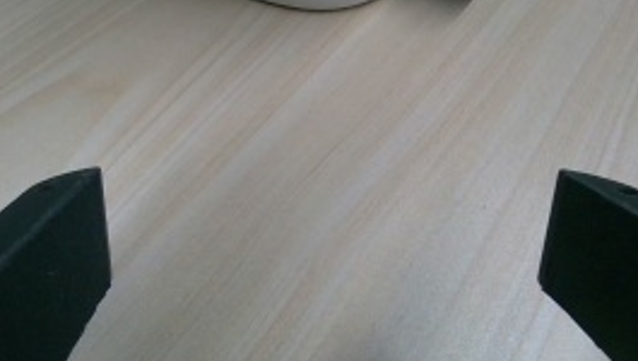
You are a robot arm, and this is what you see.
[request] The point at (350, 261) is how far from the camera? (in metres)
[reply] It's roughly 0.16 metres from the lens.
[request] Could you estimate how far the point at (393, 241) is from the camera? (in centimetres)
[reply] About 17 centimetres from the camera.
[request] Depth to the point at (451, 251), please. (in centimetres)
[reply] It's roughly 17 centimetres from the lens.
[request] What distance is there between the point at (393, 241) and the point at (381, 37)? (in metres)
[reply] Roughly 0.09 metres.
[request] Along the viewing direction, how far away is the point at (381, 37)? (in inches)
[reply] The camera is 8 inches from the point at (381, 37).
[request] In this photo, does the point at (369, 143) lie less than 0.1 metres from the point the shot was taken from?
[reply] No
